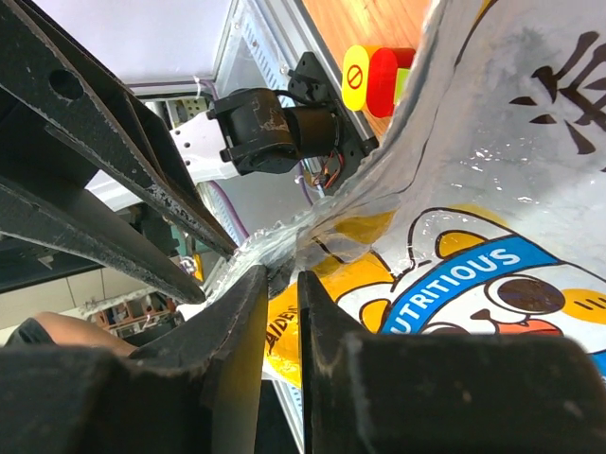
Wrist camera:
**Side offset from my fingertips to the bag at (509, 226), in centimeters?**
Right 7.3 centimeters

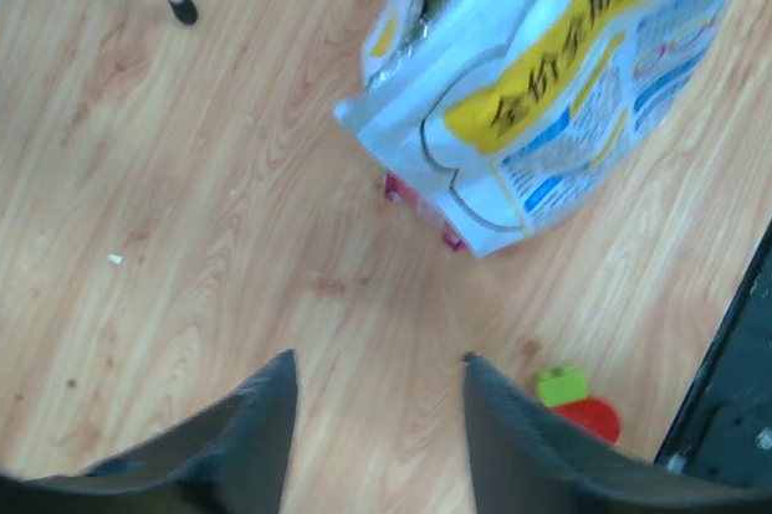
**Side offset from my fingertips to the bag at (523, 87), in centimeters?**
Right 5.0 centimeters

